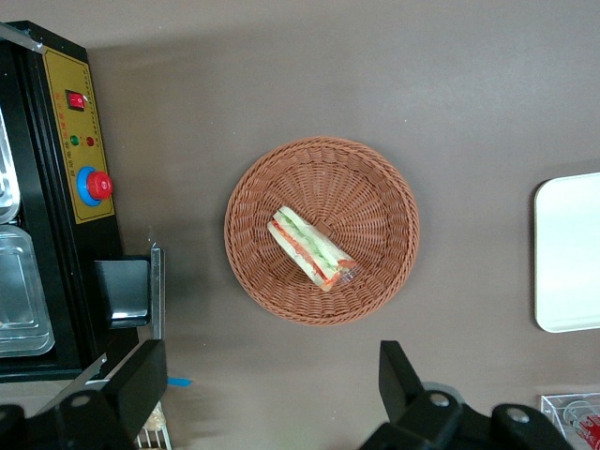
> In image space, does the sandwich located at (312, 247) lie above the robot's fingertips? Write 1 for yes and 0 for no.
1.
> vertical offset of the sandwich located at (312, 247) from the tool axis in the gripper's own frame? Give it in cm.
Move 3 cm down.
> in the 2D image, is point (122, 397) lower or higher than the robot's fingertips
Point (122, 397) is lower in the 2D image.
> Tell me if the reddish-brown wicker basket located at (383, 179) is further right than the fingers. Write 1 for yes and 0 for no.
1
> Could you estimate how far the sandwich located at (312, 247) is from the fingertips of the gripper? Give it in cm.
I estimate 35 cm.
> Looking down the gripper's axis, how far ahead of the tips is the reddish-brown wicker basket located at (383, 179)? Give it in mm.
388 mm forward.
